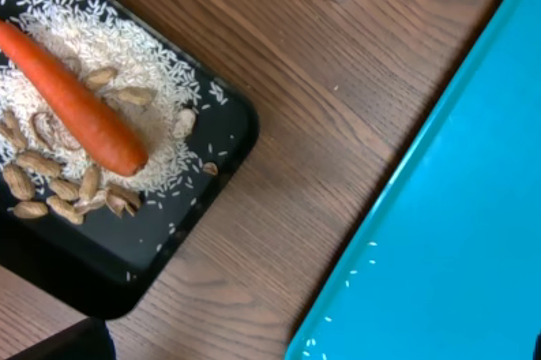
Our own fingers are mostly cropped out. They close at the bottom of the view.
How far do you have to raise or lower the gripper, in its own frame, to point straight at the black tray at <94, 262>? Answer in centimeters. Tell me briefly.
Shift 12.3 cm down.

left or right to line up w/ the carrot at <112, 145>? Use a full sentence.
Relative to the end effector, the carrot at <112, 145> falls on the left.

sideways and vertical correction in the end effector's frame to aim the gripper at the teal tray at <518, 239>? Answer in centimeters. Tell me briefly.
Shift 15.5 cm right and 12.1 cm down.

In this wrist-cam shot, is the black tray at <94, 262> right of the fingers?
nope

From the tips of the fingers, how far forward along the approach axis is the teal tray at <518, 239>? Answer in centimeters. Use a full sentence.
The forward offset of the teal tray at <518, 239> from the gripper's fingertips along the tool axis is 22.8 cm.

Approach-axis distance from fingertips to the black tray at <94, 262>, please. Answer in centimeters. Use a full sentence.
The remaining forward travel before the fingers are even with the black tray at <94, 262> is 19.9 cm.

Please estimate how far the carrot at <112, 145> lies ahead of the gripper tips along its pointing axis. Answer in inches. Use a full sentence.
The approach depth from the fingertips to the carrot at <112, 145> is about 7.5 in.

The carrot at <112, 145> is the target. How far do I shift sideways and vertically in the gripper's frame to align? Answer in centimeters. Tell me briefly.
Shift 13.4 cm left and 2.7 cm down.

